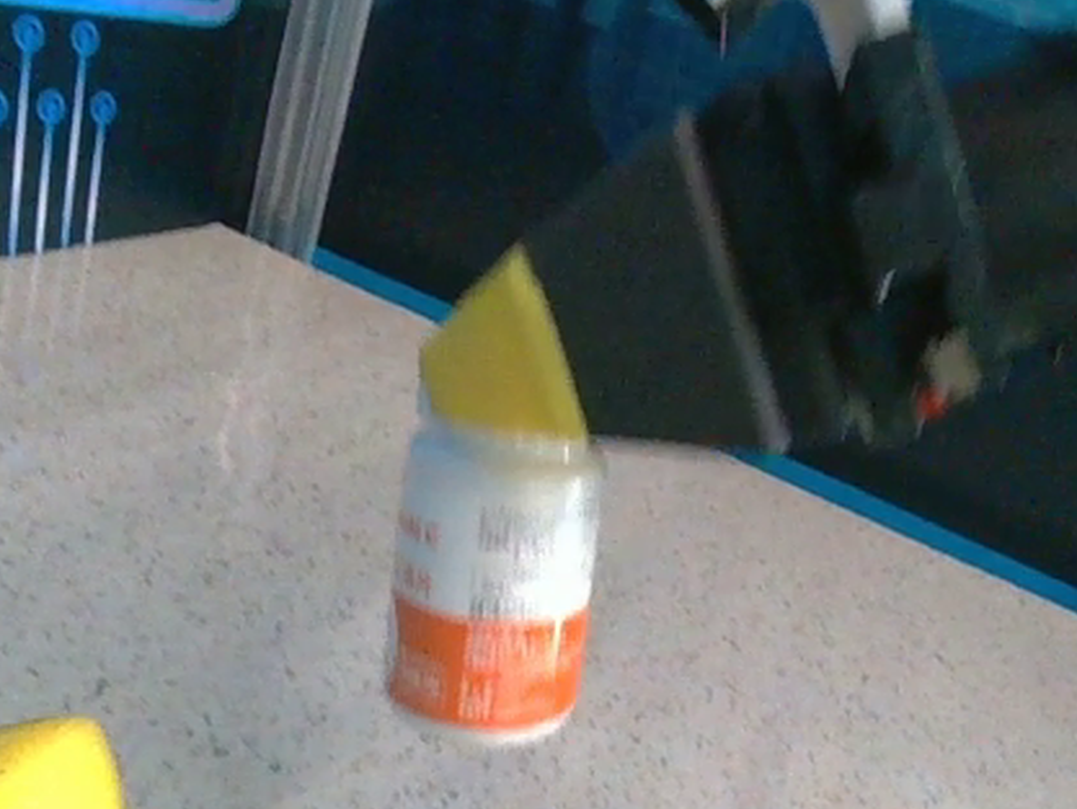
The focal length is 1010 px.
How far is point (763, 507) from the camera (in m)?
0.58
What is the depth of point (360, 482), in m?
0.47
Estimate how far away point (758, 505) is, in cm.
58.6
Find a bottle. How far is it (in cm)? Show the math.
Position in the image: (499, 598)
Edge pixels: (395, 563), (590, 584)
Apparent size = sqrt((590 - 395)^2 + (584 - 563)^2) = 196 px
True size ≈ 4.1 cm
Depth = focal length * true size / apparent size = 1010 * 4.1 / 196 = 21.1 cm
